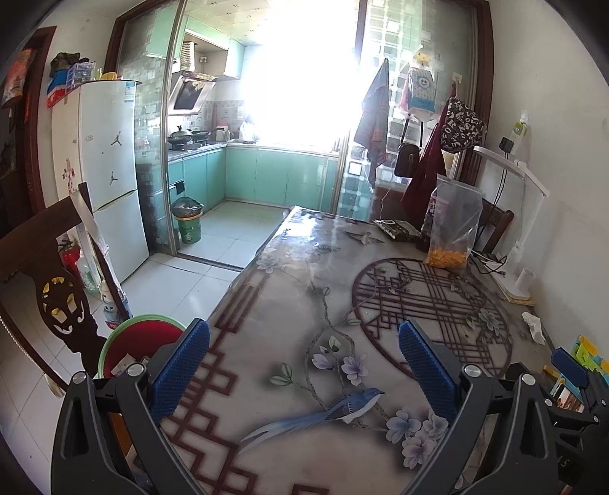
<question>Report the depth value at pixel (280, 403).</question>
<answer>About 265 mm.</answer>
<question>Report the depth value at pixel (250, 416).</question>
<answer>About 241 mm.</answer>
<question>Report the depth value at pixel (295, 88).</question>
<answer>About 2476 mm.</answer>
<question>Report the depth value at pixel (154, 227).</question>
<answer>About 1670 mm.</answer>
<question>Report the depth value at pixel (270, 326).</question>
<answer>About 380 mm.</answer>
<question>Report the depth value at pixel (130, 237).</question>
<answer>About 1398 mm.</answer>
